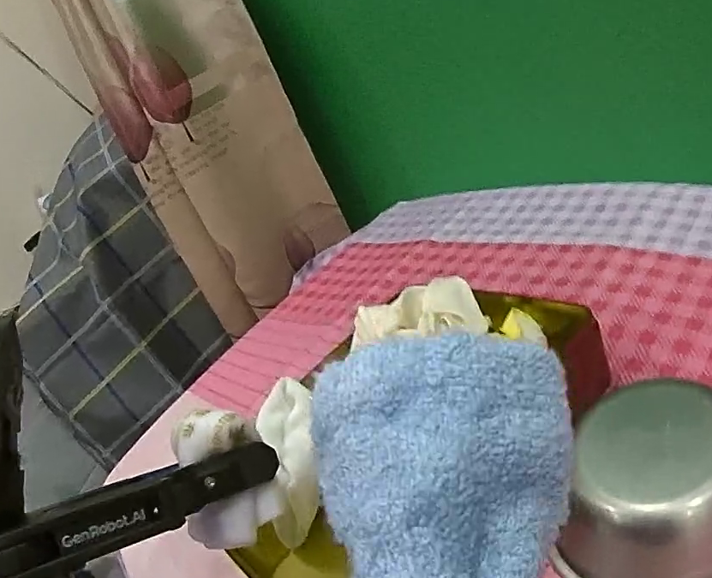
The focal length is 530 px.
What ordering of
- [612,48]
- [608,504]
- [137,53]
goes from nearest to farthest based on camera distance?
[608,504], [612,48], [137,53]

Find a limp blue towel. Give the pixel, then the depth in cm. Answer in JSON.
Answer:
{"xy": [446, 468], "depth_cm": 8.9}

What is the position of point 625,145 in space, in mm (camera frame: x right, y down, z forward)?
(284, -175, 515)

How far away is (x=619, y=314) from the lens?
1.124 ft

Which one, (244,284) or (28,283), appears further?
(28,283)

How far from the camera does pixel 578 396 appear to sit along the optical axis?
269 millimetres

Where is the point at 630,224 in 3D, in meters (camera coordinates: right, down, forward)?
(0.250, -0.072, 0.445)

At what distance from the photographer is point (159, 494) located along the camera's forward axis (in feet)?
0.548

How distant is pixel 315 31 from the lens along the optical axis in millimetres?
761

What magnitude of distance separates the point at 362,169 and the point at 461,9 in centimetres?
35.6

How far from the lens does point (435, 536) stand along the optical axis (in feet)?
0.280

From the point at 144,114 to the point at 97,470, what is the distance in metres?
0.696

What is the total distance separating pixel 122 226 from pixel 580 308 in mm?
947

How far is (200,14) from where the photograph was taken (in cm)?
70.3

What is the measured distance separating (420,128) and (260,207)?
27.0 centimetres

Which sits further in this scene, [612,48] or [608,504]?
[612,48]

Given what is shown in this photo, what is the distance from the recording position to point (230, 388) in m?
0.549

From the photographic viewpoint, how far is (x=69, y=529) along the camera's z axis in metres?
0.144
